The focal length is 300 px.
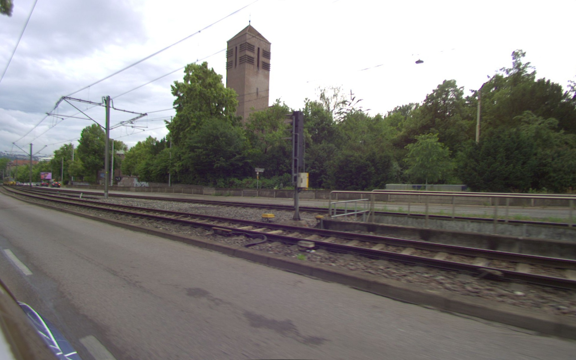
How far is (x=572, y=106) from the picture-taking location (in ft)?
95.9

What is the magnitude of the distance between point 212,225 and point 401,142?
43.6 m

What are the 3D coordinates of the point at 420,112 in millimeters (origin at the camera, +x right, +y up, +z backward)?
(21303, 9972, -46570)

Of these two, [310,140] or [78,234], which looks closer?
[78,234]

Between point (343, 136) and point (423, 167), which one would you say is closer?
point (423, 167)

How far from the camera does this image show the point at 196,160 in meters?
34.5

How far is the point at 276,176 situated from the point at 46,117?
24.0 metres

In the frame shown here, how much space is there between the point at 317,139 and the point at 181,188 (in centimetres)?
2017

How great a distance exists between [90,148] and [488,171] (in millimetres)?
83133

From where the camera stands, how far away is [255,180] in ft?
129

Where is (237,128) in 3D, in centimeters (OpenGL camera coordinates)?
(-640, 682, -4191)

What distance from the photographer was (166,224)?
1046cm

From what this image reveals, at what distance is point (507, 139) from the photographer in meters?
21.7

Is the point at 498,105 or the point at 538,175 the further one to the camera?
the point at 498,105

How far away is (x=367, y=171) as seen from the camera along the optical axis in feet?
85.1

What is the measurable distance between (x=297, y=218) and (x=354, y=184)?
15.3 metres

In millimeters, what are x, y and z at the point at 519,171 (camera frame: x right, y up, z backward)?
(16640, 496, -21117)

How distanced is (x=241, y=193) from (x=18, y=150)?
41.4m

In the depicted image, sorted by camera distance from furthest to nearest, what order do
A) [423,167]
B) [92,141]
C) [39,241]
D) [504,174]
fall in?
[92,141]
[423,167]
[504,174]
[39,241]

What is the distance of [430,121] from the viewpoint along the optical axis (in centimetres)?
4224

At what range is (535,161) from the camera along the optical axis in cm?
2144

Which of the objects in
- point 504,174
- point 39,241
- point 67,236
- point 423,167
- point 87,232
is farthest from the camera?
point 423,167

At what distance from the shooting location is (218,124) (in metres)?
36.8
